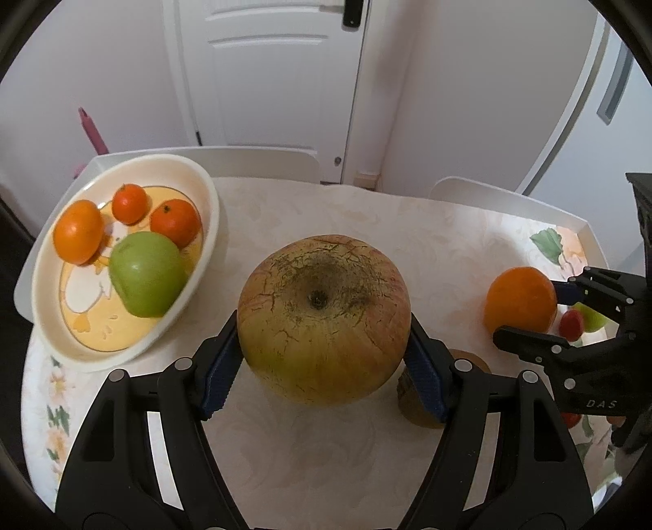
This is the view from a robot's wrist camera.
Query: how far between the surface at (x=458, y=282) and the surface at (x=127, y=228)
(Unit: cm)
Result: 28.3 cm.
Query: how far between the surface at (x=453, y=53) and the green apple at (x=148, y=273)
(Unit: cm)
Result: 70.6 cm.
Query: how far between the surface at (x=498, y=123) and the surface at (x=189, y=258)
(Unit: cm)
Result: 46.7 cm.
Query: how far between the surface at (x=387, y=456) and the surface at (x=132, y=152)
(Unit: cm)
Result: 33.0 cm.
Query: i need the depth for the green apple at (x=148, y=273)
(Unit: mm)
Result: 109 mm.
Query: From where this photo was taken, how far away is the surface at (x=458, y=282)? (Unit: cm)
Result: 17.7 cm.
